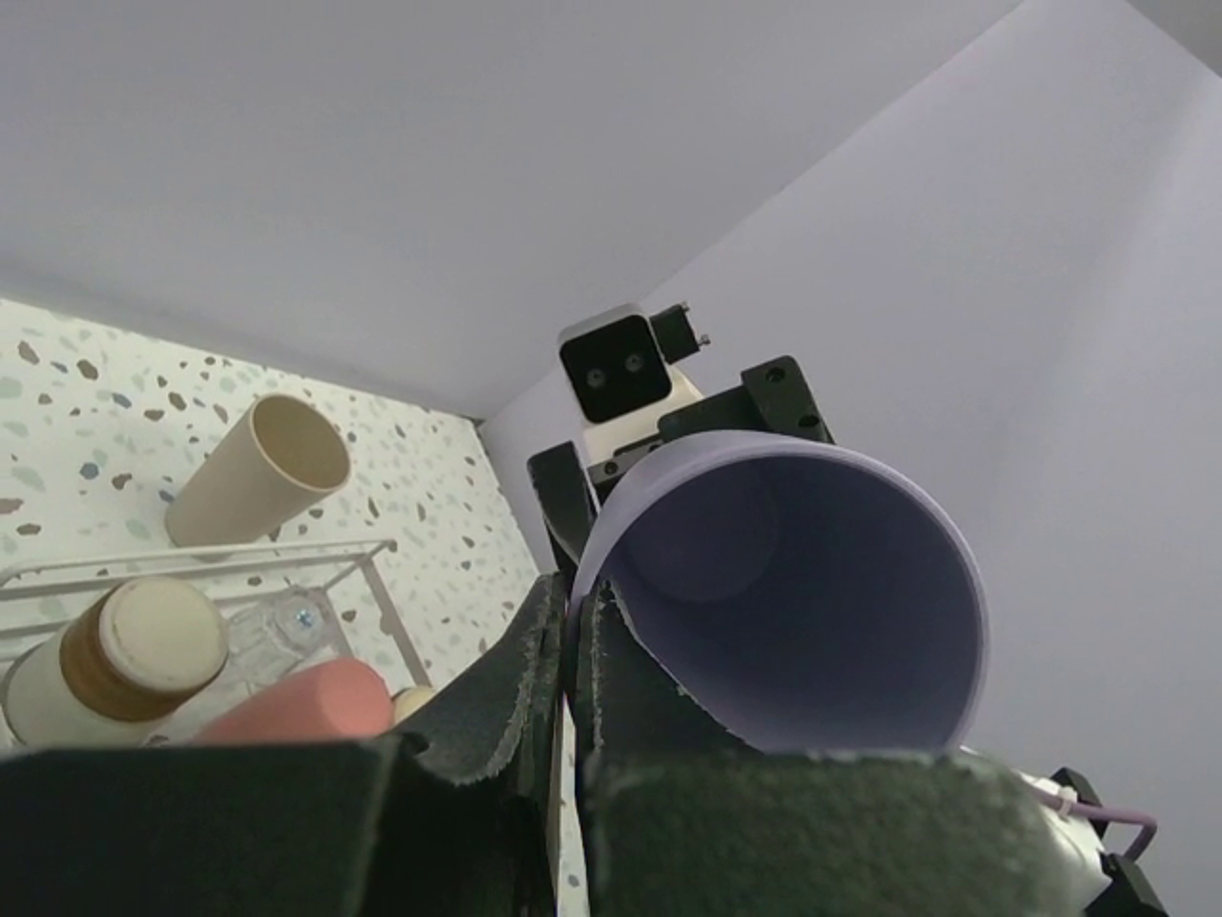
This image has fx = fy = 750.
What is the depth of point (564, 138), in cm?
71.2
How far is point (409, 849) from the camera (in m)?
0.039
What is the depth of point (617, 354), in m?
0.323
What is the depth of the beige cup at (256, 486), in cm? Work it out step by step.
Actual size ≈ 6.9 cm
Edges: (217, 447), (287, 517)
Apparent size = √((287 − 217)² + (517 − 447)²) = 99 px
Depth = focal length × actual size / apparent size = 750 × 6.9 / 99 = 52.3 cm
